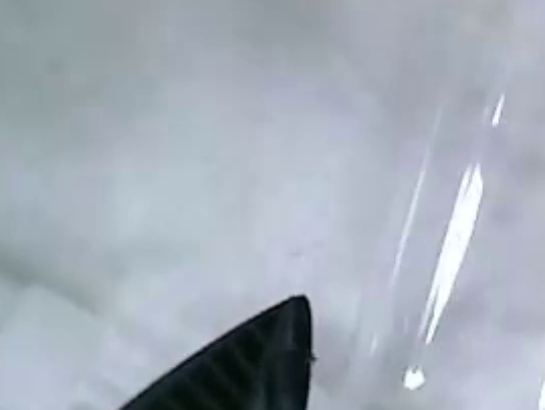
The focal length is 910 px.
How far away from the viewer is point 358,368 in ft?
0.562

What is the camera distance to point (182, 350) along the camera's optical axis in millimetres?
173

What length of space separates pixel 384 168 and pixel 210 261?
1.41 inches

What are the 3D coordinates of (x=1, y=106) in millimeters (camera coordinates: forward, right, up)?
(163, -46, 17)

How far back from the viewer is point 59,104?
0.162m

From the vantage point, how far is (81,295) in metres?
0.171

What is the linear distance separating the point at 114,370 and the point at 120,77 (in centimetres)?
5.5

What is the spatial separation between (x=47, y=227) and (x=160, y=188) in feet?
0.072

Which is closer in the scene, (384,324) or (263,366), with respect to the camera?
(263,366)

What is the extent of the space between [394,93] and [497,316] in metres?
0.046

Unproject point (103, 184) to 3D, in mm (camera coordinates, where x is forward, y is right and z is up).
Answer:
(165, -29, 3)

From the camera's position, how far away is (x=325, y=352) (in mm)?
171

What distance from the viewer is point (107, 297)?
171mm

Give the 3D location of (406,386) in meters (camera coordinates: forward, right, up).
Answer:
(0.171, 0.026, -0.035)

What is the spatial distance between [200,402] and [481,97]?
73 millimetres

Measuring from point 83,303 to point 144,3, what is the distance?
0.056 m

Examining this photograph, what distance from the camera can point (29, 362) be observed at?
177mm

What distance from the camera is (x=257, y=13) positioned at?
0.154m

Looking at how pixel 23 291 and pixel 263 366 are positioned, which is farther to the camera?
pixel 23 291

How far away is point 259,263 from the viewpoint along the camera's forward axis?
166mm
